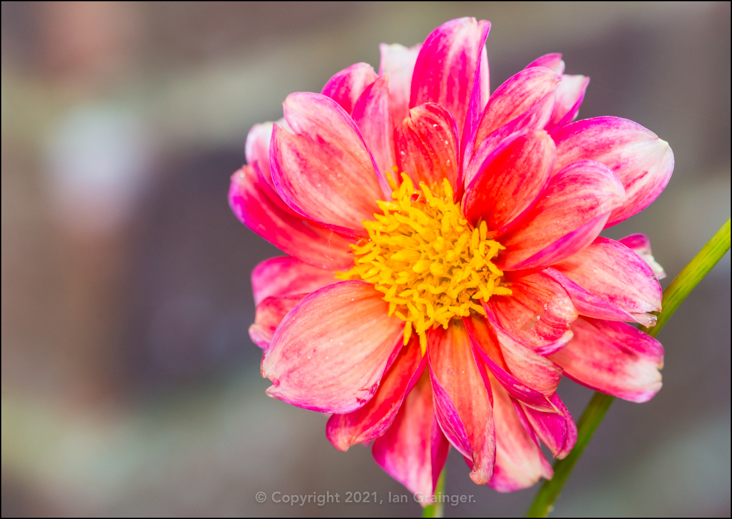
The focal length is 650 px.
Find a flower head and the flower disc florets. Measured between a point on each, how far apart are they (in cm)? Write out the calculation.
Flower head: at (452, 257), depth ≈ 9.9 cm
Flower disc florets: at (427, 258), depth ≈ 10.1 cm
Difference across the image ≈ 0.4 cm
Depth difference = 10.1 - 9.9 = 0.2 cm
Straight-line distance = sqrt(difference across the image^2 + depth difference^2) = sqrt(0.4^2 + 0.2^2) = 0.4 cm
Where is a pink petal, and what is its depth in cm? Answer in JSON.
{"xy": [462, 399], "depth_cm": 9.8}
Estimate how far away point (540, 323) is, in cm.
9.1
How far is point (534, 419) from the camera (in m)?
0.094
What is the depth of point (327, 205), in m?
0.106
